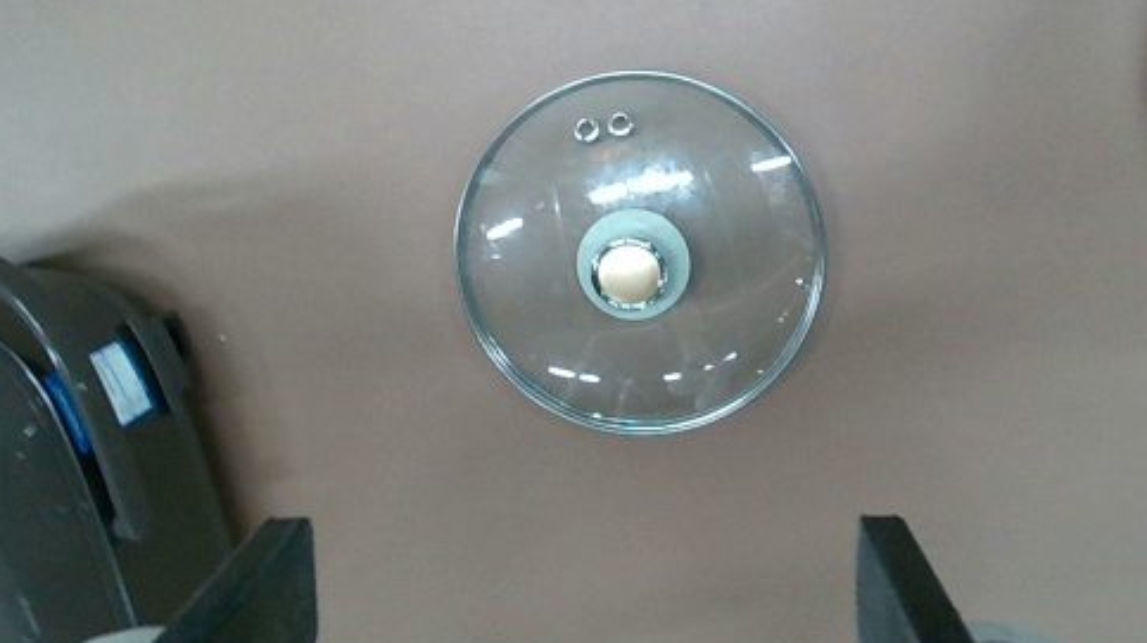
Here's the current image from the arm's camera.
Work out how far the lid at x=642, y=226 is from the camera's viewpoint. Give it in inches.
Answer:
approx. 22.2 inches
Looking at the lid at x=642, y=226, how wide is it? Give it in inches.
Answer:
approx. 9.3 inches
